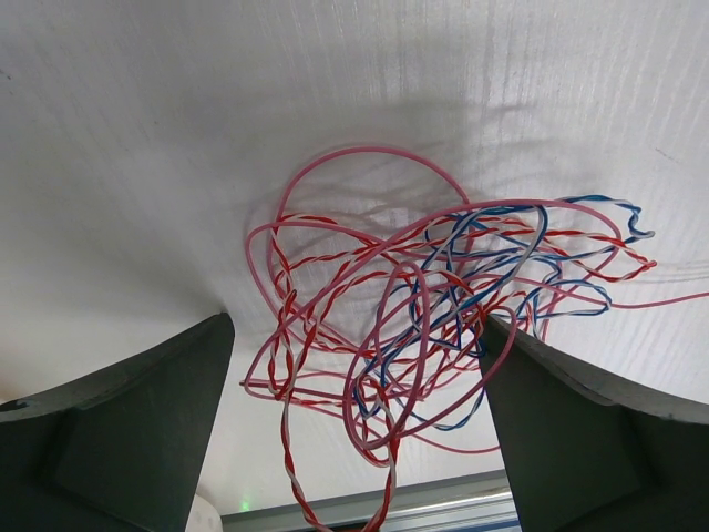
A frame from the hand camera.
Which of these is closer to the viewer: point [298, 113] or point [421, 472]?
=> I'd say point [298, 113].
Identify whichever of point [234, 452] and point [248, 94] lies farther from the camera.
=> Looks like point [234, 452].
Point [359, 266] is how far from the camera in cm? Roughly is fine.
=> About 13 cm.
Point [377, 82] and point [267, 446]: which one is nearer to the camera?
=> Point [377, 82], by the look of it.
What distance separates point [248, 94] from point [377, 82] in cm? Roughly is fine.
=> Roughly 3 cm in a straight line.
